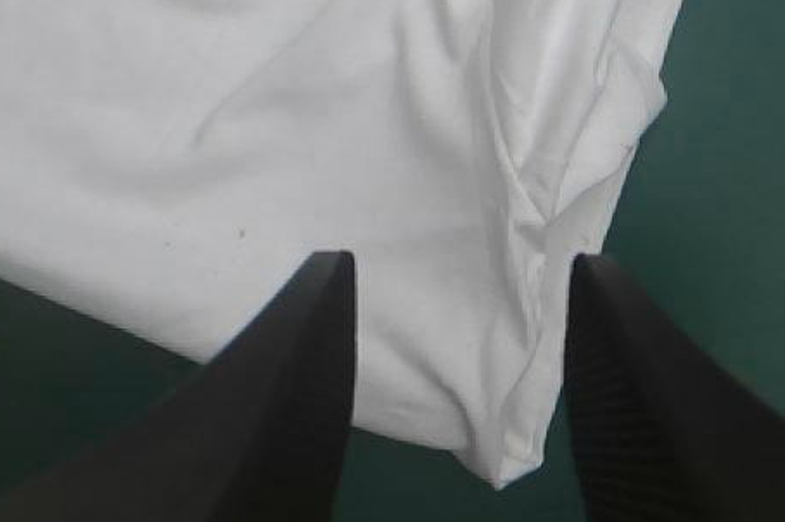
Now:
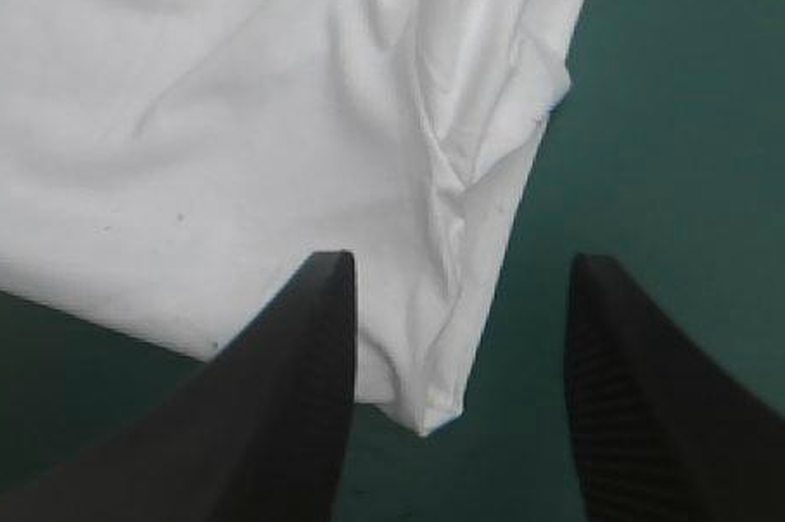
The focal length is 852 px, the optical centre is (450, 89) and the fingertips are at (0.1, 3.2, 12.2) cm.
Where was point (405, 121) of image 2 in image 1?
[478, 143]
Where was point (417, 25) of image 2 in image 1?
[492, 36]
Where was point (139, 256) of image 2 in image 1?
[201, 275]
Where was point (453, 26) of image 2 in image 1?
[533, 40]
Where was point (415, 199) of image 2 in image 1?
[490, 231]
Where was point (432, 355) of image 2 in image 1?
[509, 402]
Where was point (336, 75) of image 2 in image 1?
[403, 87]
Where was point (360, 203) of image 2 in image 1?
[429, 229]
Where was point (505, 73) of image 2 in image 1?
[592, 94]
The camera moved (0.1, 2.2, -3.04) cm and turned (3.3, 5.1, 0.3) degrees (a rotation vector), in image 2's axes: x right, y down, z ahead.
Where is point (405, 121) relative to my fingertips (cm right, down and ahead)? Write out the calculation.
Same point in image 1: (478, 143)
Lens distortion: small
Without the rotation = (478, 143) rotated by (-3.3, -5.1, -0.3) degrees = (402, 193)
Shift in y = 193 − 121 = 72 px
Pixels from centre = 193 − 89 = 104 px
Depth = (focal length × move down − pixels from centre × move ahead) / shift = (852 × 2.2 − 104 × (-3.04)) / 72 = (1874.4 − (-316.16)) / 72 = 2190.56 / 72 = 30.4 cm
Right of the camera = (x − centre x) × depth / focal length = (405 − 450) × 30.4 / 852 = -1.6 cm
Down from the camera = (y − centre y) × depth / focal length = (121 − 89) × 30.4 / 852 = 1.1 cm
From the fingertips = (right, down, depth) − fingertips = (-1.6, 1.1, 30.4) − (0.1, 3.2, 12.2) = (-1.7, -2.1, 18.2) cm
Between the fingers? no
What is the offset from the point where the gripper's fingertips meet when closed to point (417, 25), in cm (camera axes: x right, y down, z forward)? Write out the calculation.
Same point in image 1: (492, 36)
Lens distortion: small
Without the rotation = (492, 36) rotated by (-3.3, -5.1, -0.3) degrees = (416, 85)
Shift in y = 85 − 25 = 60 px
Pixels from centre = 85 − 89 = -4 px
Depth = (focal length × move down − pixels from centre × move ahead) / shift = (852 × 2.2 − (-4) × (-3.04)) / 60 = (1874.4 − 12.16) / 60 = 1862.24 / 60 = 31.0 cm
Right of the camera = (x − centre x) × depth / focal length = (417 − 450) × 31.0 / 852 = -1.2 cm
Down from the camera = (y − centre y) × depth / focal length = (25 − 89) × 31.0 / 852 = -2.3 cm
From the fingertips = (right, down, depth) − fingertips = (-1.2, -2.3, 31.0) − (0.1, 3.2, 12.2) = (-1.3, -5.5, 18.8) cm
Between the fingers? no
